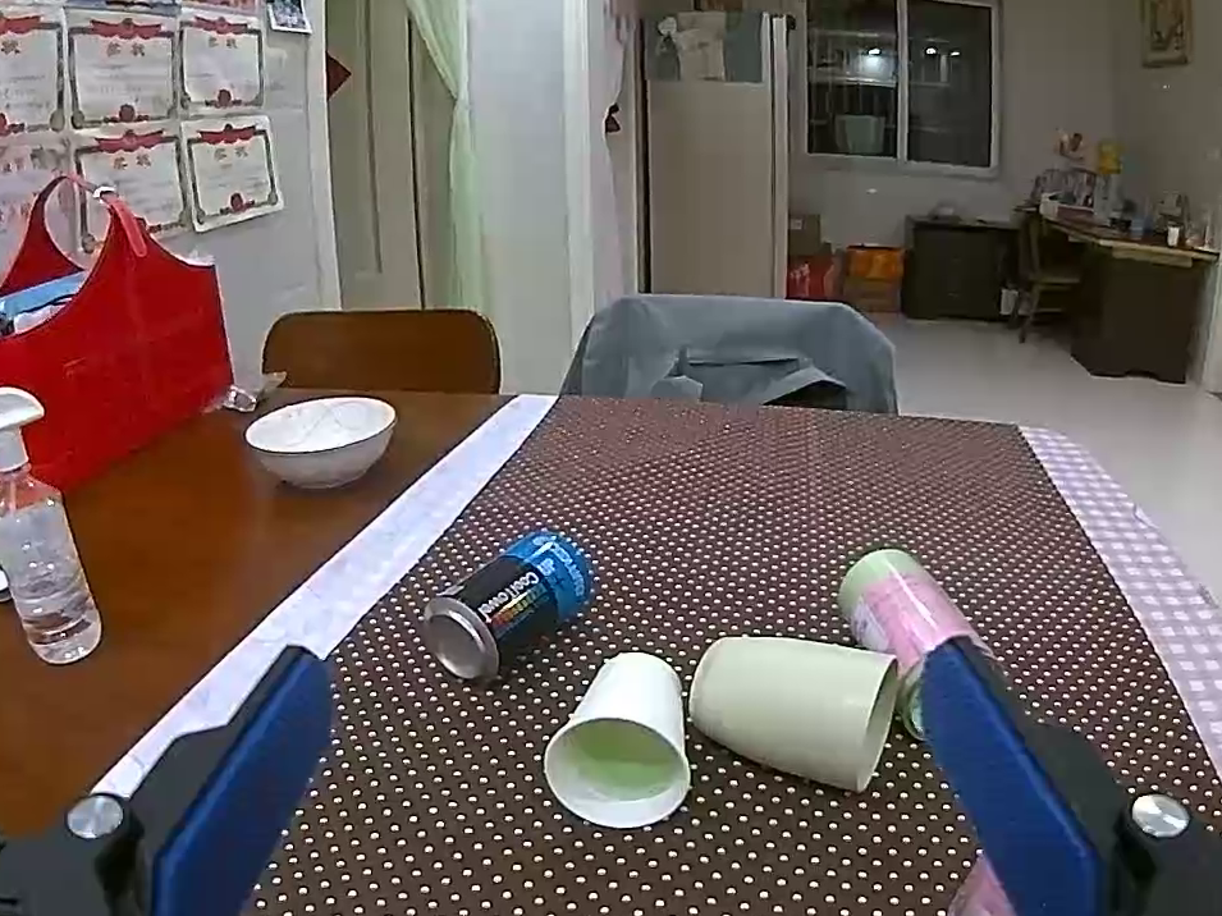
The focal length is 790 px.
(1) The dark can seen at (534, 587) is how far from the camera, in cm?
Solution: 51.6cm
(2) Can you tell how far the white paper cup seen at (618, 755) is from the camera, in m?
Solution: 0.400m
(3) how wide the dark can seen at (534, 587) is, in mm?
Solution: 59mm
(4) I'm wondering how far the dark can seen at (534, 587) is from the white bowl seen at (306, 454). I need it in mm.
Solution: 367mm
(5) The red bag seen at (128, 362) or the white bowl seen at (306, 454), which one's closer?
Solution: The white bowl
